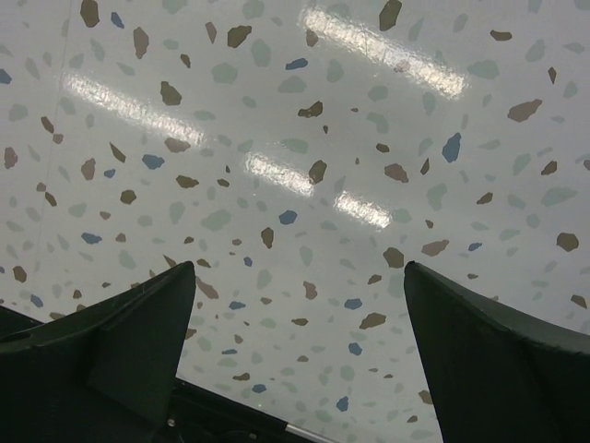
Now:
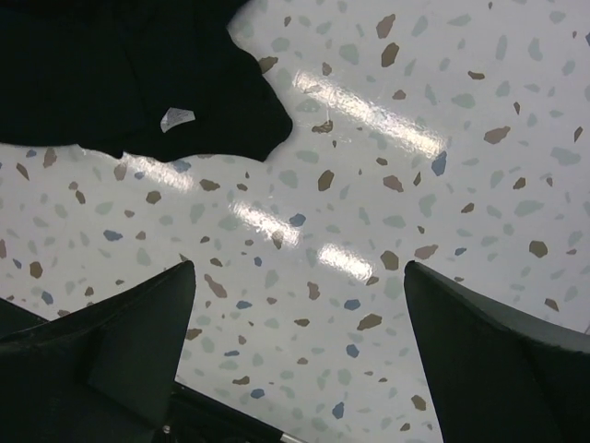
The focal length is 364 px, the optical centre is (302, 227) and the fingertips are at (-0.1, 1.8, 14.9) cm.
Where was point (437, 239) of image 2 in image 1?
[448, 234]
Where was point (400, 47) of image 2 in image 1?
[403, 4]
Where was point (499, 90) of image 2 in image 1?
[530, 54]
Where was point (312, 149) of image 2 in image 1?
[299, 137]
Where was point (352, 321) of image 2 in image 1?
[354, 320]
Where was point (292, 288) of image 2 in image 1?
[287, 288]
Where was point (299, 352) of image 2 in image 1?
[298, 350]
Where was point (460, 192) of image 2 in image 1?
[476, 180]
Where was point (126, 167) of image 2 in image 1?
[94, 165]
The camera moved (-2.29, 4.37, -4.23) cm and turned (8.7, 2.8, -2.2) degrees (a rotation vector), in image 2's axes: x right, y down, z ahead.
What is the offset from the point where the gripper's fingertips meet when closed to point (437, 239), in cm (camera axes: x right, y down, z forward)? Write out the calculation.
Same point in image 1: (448, 234)
Lens distortion: small
Corrected for the turn = (448, 234) rotated by (-8.7, -2.8, 2.2) degrees = (428, 295)
Parallax in y = 295 - 239 = 56 px
Pixels from centre = 295 - 227 = 68 px
Depth = (focal length * move down - pixels from centre * move ahead) / parallax = (364 * 4.37 - 68 * (-4.23)) / 56 = (1590.68 - (-287.64)) / 56 = 1878.32 / 56 = 33.5 cm
Right of the camera = (x - centre x) * depth / focal length = (437 - 302) * 33.5 / 364 = 12.4 cm
Down from the camera = (y - centre y) * depth / focal length = (239 - 227) * 33.5 / 364 = 1.1 cm
From the fingertips = (right, down, depth) - fingertips = (12.4, 1.1, 33.5) - (-0.1, 1.8, 14.9) = (12.5, -0.7, 18.6) cm
Would closing now pinch that exact spot? no
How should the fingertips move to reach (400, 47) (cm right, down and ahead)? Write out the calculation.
Same point in image 1: (403, 4)
Lens distortion: small
Corrected for the turn = (403, 4) rotated by (-8.7, -2.8, 2.2) degrees = (384, 79)
Parallax in y = 79 - 47 = 32 px
Pixels from centre = 79 - 227 = -148 px
Depth = (focal length * move down - pixels from centre * move ahead) / parallax = (364 * 4.37 - (-148) * (-4.23)) / 32 = (1590.68 - 626.04) / 32 = 964.64 / 32 = 30.1 cm
Right of the camera ~ 8.2 cm
Down from the camera ~ -15.0 cm
From the fingertips = (right, down, depth) - fingertips = (8.2, -15.0, 30.1) - (-0.1, 1.8, 14.9) = (8.3, -16.8, 15.2) cm
Would closing now pinch that exact spot? no
